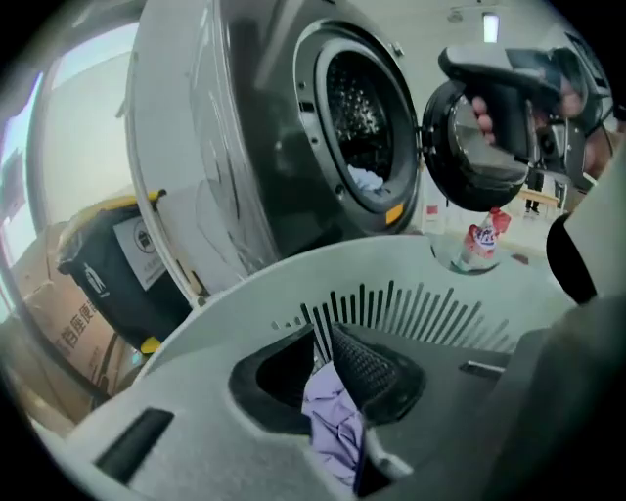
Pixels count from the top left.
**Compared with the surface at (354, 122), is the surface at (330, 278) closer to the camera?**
yep

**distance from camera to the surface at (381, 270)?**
around 19 cm

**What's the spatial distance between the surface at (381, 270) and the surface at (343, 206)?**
around 10 cm

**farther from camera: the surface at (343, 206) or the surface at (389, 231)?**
the surface at (389, 231)

